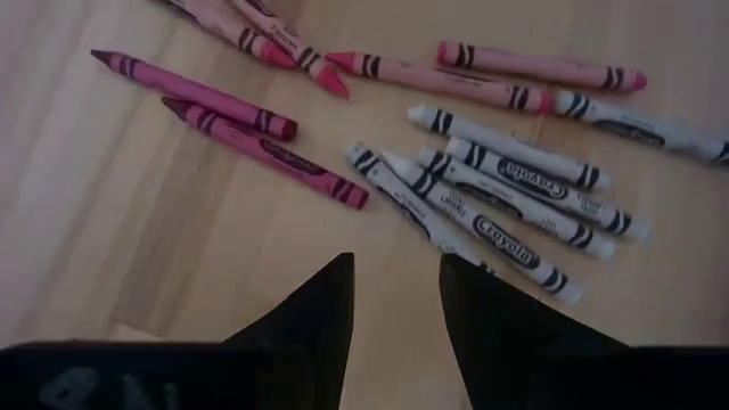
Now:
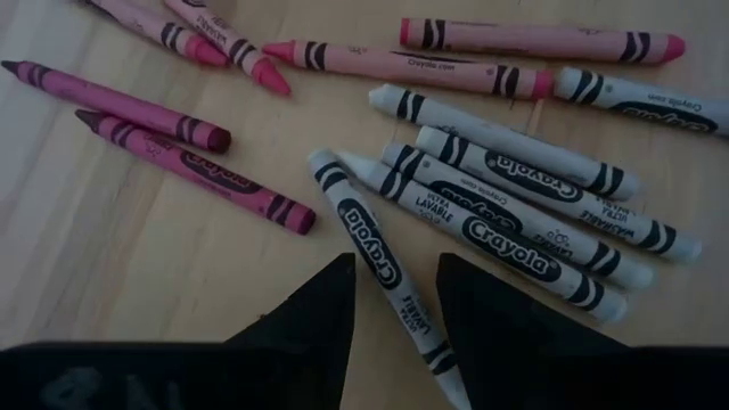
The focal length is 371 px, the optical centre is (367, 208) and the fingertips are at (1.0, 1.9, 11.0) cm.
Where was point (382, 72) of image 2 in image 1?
[423, 83]
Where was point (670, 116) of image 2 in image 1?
[633, 132]
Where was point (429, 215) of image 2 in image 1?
[449, 210]
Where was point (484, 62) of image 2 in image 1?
[503, 81]
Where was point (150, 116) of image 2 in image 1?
[232, 108]
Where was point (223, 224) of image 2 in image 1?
[291, 201]
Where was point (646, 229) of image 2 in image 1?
[610, 218]
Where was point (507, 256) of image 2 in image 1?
[502, 248]
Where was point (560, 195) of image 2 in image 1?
[552, 194]
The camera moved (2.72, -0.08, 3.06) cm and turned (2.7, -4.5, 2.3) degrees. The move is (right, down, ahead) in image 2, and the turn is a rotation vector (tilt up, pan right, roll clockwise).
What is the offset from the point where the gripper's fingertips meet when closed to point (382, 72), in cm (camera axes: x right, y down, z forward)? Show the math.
Same point in image 1: (423, 83)
Lens distortion: small
With the camera's turn undone = (423, 83) rotated by (-2.7, 4.5, -2.3) degrees = (447, 98)
Parallax in x = 447 - 382 = 65 px
Pixels from centre = 447 - 367 = 80 px
Depth = (focal length * move right - pixels from centre * move ahead) / parallax = (371 * 2.72 - 80 * 3.06) / 65 = (1009.12 - 244.8) / 65 = 764.32 / 65 = 11.8 cm
Right of the camera = (x - centre x) * depth / focal length = (382 - 367) * 11.8 / 371 = 0.5 cm
Down from the camera = (y - centre y) * depth / focal length = (72 - 208) * 11.8 / 371 = -4.3 cm
Offset = (right, down, depth) - fingertips = (0.5, -4.3, 11.8) - (1.0, 1.9, 11.0) = (-0.5, -6.2, 0.8) cm
Would closing now pinch that exact spot? no
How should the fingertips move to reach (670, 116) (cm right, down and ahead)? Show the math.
Same point in image 1: (633, 132)
Lens distortion: small
With the camera's turn undone = (633, 132) rotated by (-2.7, 4.5, -2.3) degrees = (674, 134)
Parallax in y = 134 - 116 = 18 px
Pixels from centre = 134 - 208 = -74 px
Depth = (focal length * move down - pixels from centre * move ahead) / parallax = (371 * (-0.08) - (-74) * 3.06) / 18 = (-29.68 - (-226.44)) / 18 = 196.76 / 18 = 10.9 cm
Right of the camera: about 9.1 cm
Down from the camera: about -2.7 cm
Offset = (right, down, depth) - fingertips = (9.1, -2.7, 10.9) - (1.0, 1.9, 11.0) = (8.1, -4.6, -0.1) cm
Would closing now pinch that exact spot? no
